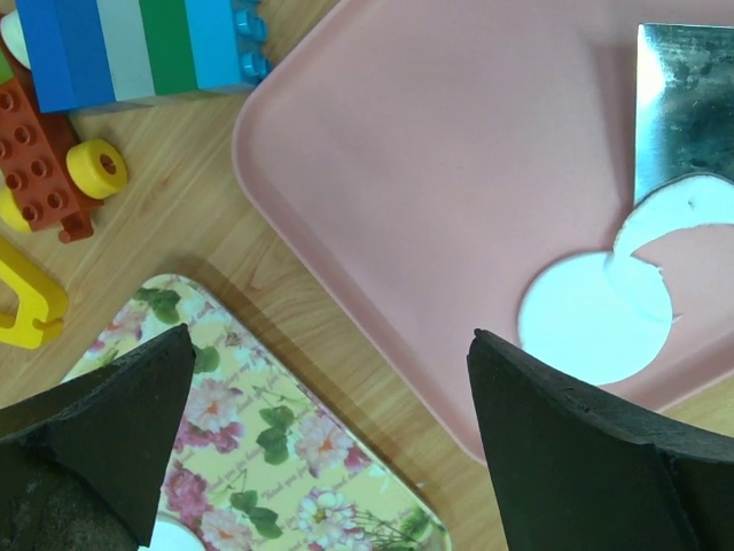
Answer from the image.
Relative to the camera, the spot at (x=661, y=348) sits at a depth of 8.9 in.
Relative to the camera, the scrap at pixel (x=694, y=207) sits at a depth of 7.9 in.
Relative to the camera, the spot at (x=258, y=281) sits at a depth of 9.8 in.
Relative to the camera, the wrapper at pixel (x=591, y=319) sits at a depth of 8.9 in.
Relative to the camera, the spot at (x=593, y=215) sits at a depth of 8.6 in.
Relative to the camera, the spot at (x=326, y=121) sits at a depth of 8.8 in.
